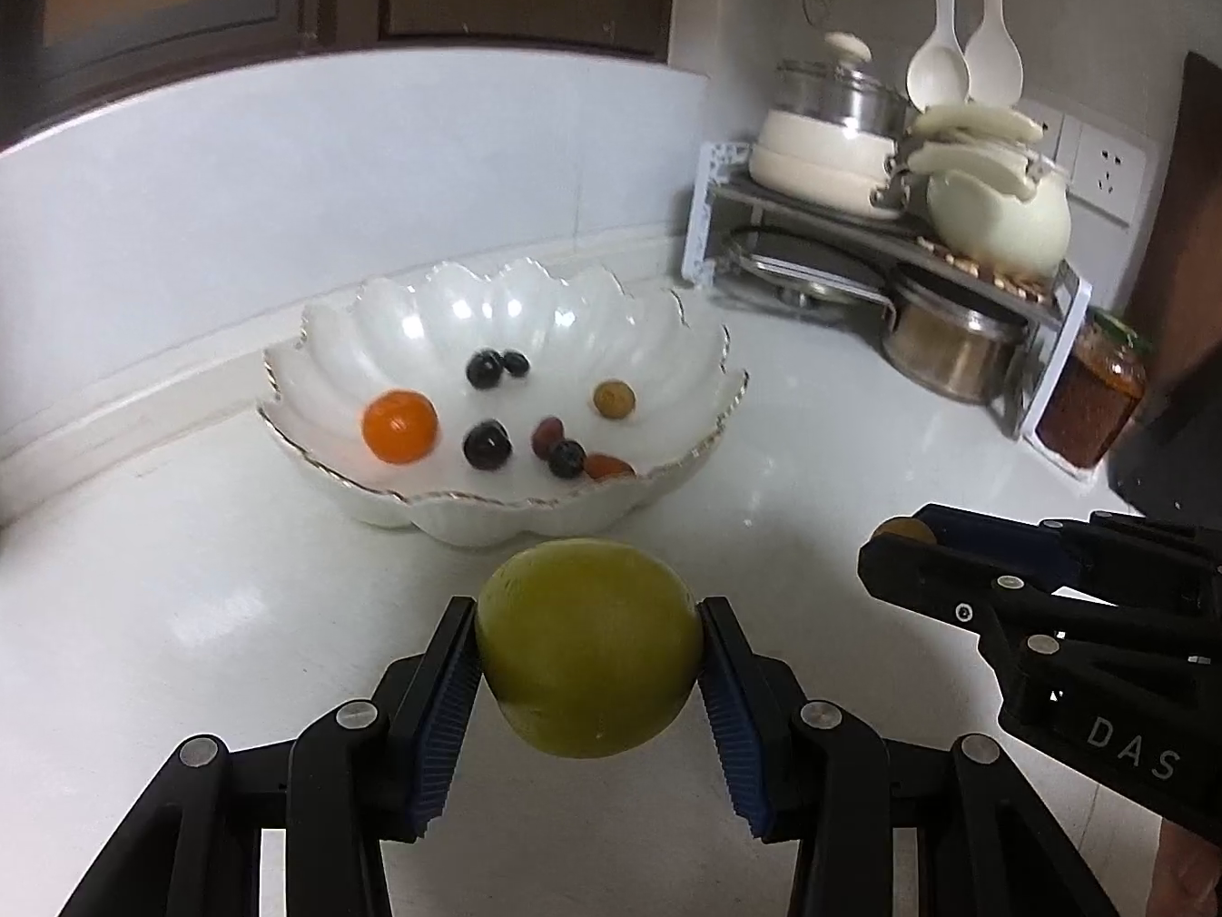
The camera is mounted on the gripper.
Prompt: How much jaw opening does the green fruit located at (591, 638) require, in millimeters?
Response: 42 mm

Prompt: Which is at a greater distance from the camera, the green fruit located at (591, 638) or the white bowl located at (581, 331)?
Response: the white bowl

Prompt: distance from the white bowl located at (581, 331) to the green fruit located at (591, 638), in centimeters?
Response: 34.3 cm

